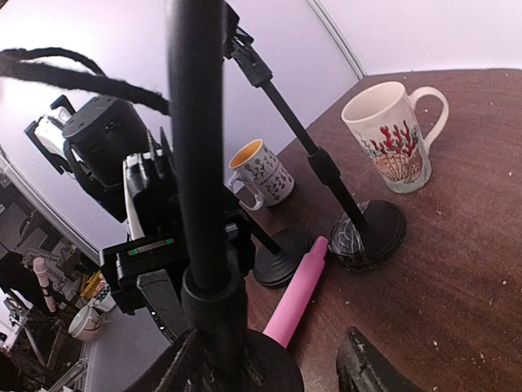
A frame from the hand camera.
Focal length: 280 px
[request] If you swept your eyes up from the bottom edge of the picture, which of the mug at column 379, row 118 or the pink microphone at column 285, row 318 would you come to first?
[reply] the pink microphone
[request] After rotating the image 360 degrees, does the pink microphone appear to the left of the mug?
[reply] yes
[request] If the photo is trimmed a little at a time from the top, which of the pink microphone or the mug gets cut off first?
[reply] the mug
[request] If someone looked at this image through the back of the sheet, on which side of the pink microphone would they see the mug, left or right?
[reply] left
